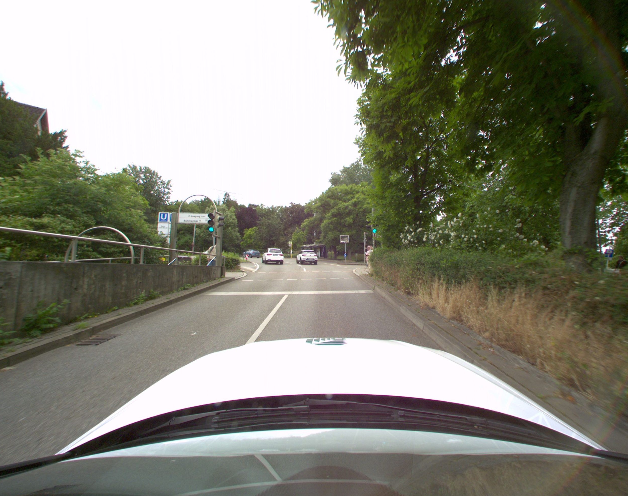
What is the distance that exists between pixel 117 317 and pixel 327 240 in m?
33.6

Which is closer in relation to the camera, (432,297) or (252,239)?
(432,297)

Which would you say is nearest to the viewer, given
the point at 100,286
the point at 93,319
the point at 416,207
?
the point at 93,319

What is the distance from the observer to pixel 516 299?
309cm

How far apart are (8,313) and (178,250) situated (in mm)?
4576

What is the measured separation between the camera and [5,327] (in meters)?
3.72

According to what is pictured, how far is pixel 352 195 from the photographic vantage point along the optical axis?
116 feet

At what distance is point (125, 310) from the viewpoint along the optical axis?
5.67 meters

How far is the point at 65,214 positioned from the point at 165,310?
4.82 meters

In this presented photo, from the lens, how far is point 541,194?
179 inches

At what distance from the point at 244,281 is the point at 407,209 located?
7.79 metres

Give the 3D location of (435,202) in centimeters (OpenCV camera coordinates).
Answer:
(531, -195, 1046)

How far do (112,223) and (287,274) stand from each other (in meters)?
8.00

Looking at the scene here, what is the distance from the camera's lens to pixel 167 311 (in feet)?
20.2

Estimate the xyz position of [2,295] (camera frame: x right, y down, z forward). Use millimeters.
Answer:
(-4518, 675, 3738)

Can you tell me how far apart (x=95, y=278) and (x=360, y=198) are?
30.2 metres

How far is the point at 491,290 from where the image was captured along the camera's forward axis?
146 inches

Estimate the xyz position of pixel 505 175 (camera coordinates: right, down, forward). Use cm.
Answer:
(365, -136, 451)

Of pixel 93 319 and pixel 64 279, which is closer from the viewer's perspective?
pixel 64 279

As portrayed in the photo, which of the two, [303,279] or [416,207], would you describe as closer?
[416,207]

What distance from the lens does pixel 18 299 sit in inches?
154

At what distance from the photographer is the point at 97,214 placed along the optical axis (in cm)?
860

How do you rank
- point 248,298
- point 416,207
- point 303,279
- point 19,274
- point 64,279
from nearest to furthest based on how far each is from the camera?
point 19,274, point 64,279, point 248,298, point 416,207, point 303,279
